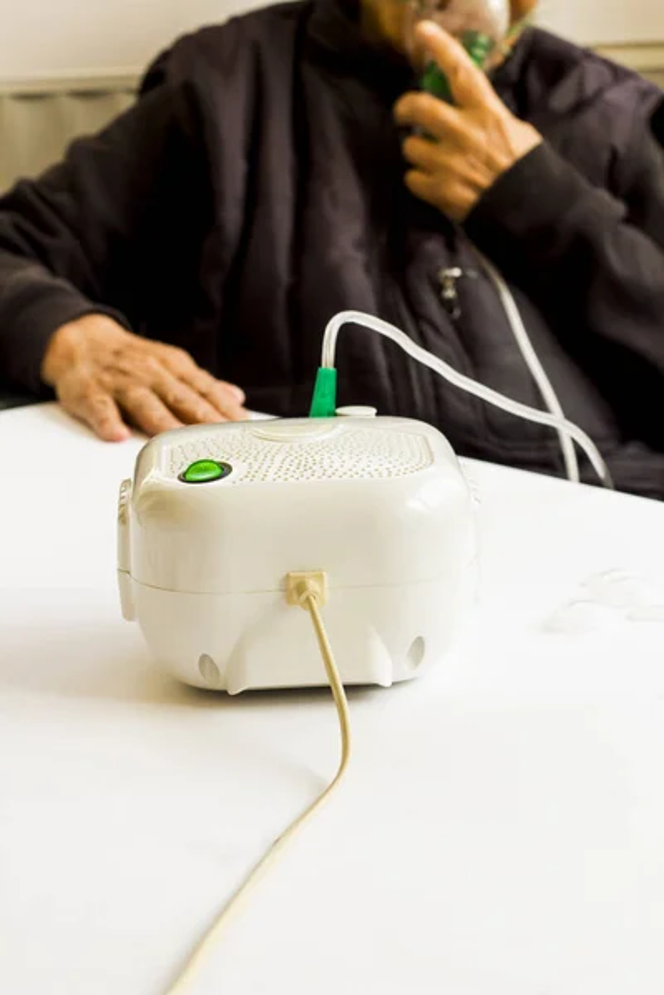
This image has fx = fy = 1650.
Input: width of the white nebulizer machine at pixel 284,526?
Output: approximately 0.170 meters
